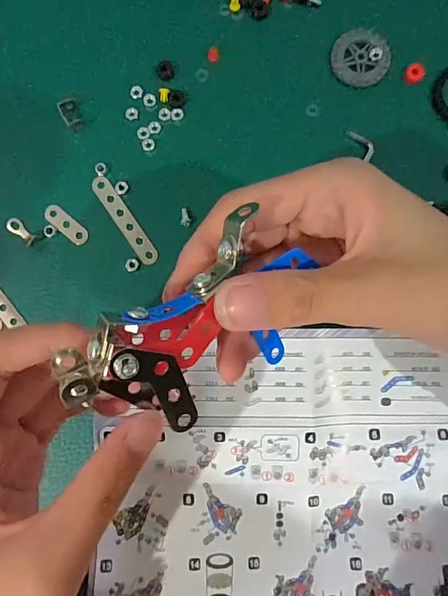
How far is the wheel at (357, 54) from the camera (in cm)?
24.4
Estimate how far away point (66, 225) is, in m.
0.24
